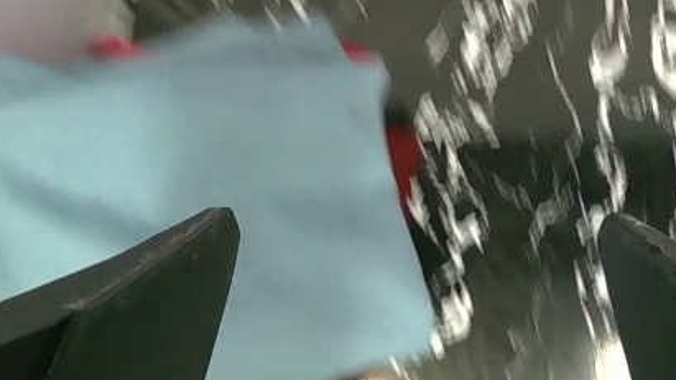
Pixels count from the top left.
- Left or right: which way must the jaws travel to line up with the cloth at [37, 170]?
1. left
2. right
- 1
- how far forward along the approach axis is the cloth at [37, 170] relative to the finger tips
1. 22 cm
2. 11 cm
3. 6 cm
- 2
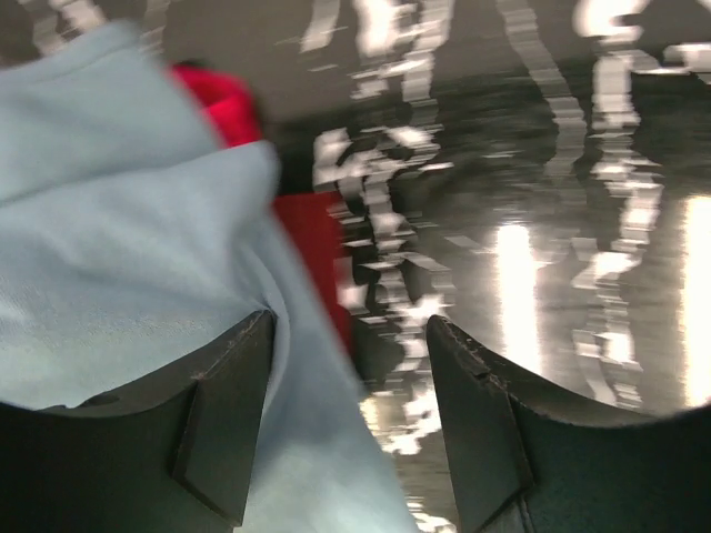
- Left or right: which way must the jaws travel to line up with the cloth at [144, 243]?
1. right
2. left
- 2
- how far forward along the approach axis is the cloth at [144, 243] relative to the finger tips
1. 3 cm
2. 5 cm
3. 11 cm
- 1
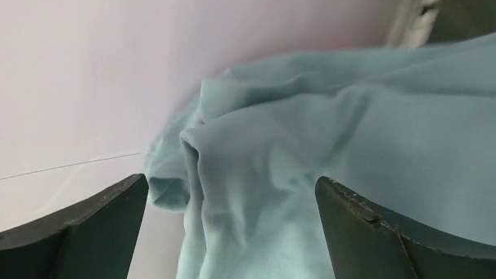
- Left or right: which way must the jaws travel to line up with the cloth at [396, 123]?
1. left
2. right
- 2
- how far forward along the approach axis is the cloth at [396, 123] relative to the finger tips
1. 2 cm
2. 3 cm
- 2
